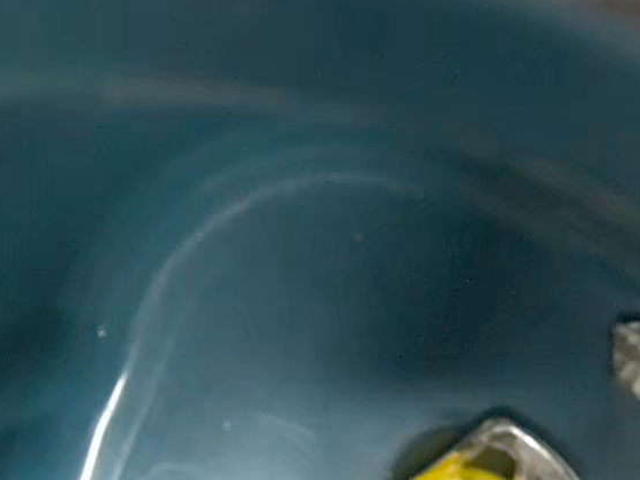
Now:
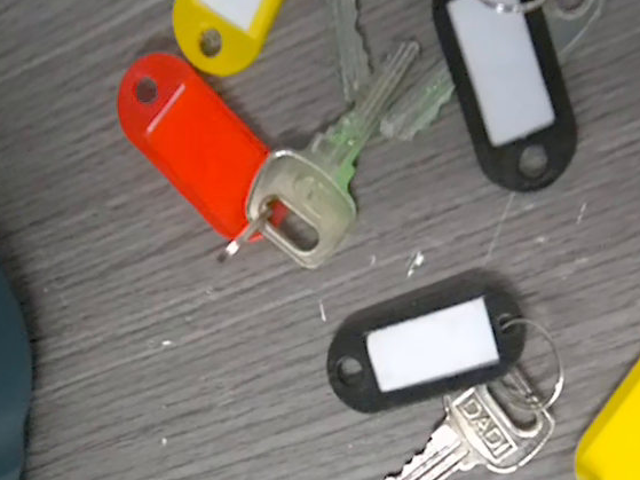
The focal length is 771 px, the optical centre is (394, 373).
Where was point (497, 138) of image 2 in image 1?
out of view
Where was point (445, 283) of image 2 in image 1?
out of view
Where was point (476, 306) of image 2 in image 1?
out of view
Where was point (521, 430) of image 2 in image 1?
out of view
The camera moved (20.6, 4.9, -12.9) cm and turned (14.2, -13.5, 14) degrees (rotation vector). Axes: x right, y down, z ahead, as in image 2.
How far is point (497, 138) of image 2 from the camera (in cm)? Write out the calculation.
In image 1: out of view, so can't triangulate
Estimated depth ≈ 17.0 cm
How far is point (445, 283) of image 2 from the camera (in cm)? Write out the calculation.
In image 1: out of view, so can't triangulate
Estimated depth ≈ 18.3 cm
